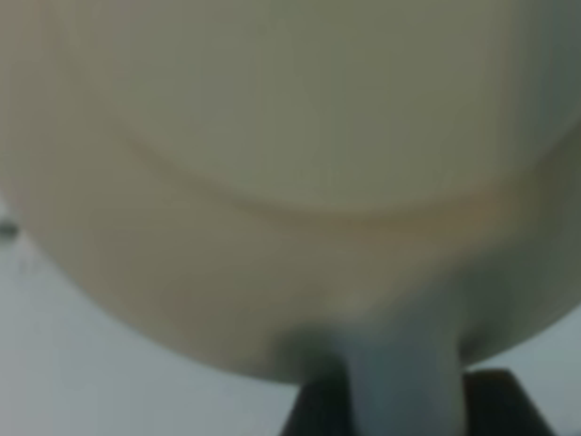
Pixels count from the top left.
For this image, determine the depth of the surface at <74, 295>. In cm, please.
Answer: 26.9 cm.
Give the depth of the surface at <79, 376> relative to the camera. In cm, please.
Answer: 27.2 cm.
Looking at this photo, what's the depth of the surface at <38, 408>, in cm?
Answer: 27.2 cm.
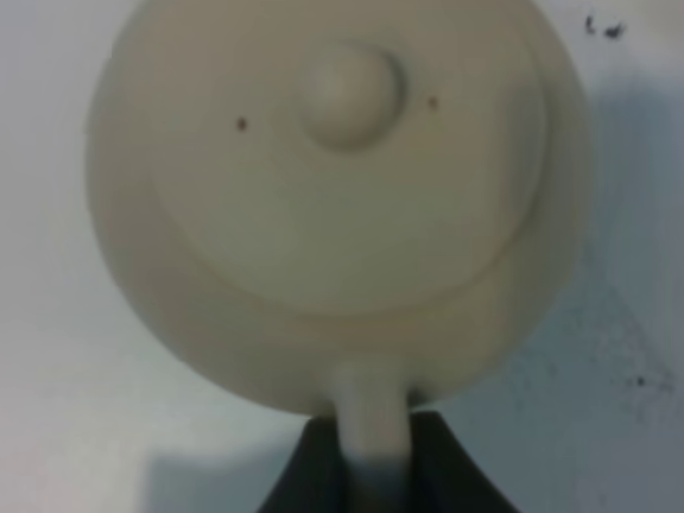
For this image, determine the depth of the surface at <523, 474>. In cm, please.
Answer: 16.5 cm.
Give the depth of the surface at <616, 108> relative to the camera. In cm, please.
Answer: 17.0 cm.
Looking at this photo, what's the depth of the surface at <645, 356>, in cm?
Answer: 16.6 cm.
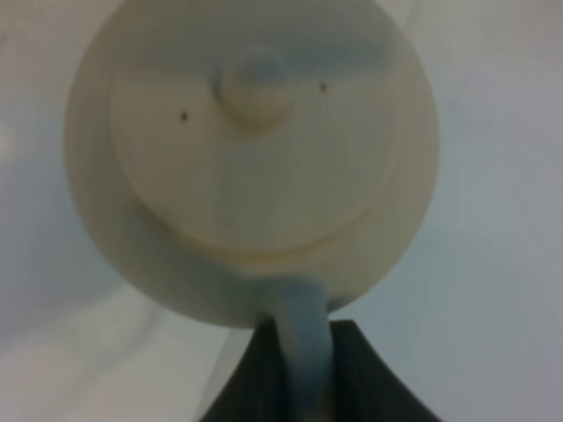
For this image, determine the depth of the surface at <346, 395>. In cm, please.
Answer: 9.4 cm.
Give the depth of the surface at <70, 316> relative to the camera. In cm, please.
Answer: 23.0 cm.
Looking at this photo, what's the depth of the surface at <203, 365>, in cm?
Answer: 32.0 cm.
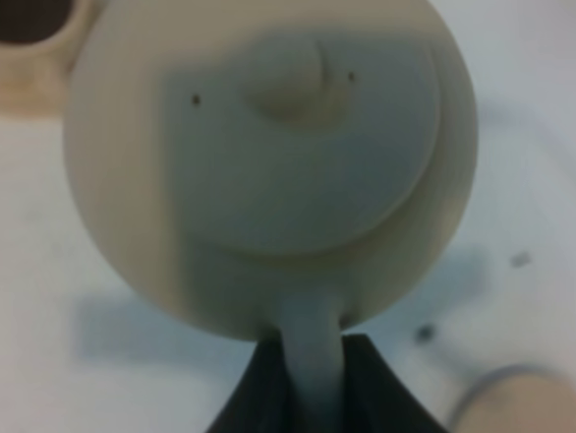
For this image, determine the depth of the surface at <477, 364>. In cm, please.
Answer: 30.6 cm.
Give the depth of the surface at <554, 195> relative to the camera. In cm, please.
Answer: 33.5 cm.
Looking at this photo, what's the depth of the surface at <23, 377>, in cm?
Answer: 22.9 cm.
